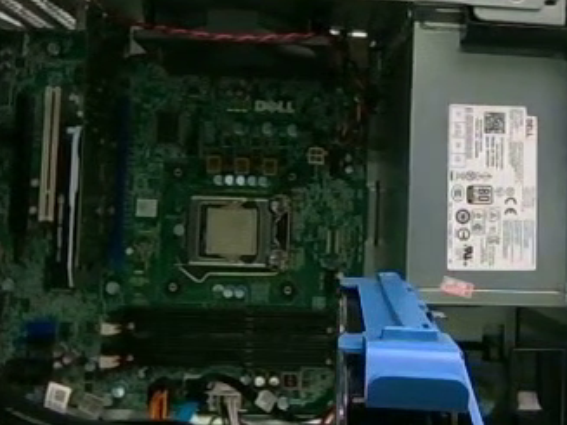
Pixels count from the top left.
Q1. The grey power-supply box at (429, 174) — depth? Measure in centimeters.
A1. I'd say 31.4 cm.

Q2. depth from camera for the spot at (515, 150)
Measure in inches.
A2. It's about 12.3 in away.

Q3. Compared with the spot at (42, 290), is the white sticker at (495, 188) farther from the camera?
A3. No

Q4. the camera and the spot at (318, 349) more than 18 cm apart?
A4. Yes

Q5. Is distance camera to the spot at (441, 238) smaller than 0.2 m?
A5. No

